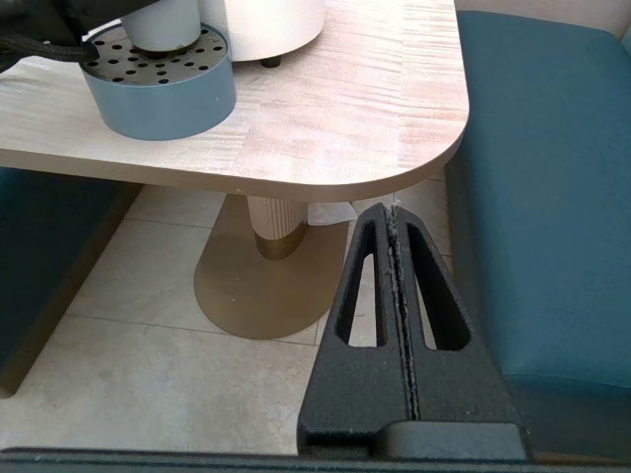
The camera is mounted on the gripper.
The point at <364, 123> — depth (cm)? Roughly is fine. Don't use digits. Thirty-nine centimetres
Find the depth of the point at <445, 30>. Use cm. Roughly is fine. Don't use digits. Fifty-two centimetres
What's the length of the vector from the point at <74, 192> to the point at <176, 112> (cm)? Roughly is fine. Don't use digits. Eighty-three centimetres
What's the as-the-crow-flies distance from the point at <364, 123> to the point at <39, 309> (cm)? Roughly is fine. Don't use digits. Ninety-four centimetres
Now find how far the point at <445, 30> is from the point at <526, 349>. Use cm. Roughly is fine. Don't use digits. Forty-four centimetres
